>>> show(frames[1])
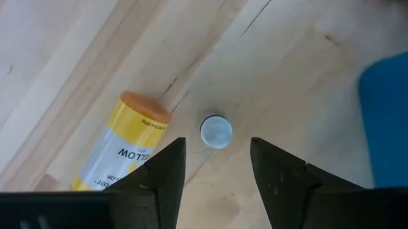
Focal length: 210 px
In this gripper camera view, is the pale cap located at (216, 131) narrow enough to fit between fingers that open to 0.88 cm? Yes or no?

no

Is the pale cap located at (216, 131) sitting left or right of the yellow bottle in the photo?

right

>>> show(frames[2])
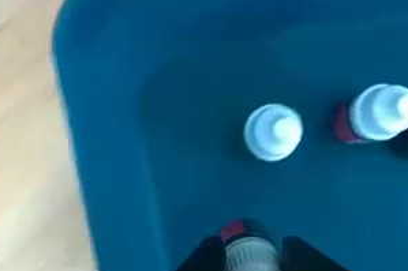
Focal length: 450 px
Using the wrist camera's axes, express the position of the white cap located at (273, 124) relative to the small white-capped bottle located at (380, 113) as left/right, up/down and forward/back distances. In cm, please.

left 3 cm, down 0 cm, back 0 cm

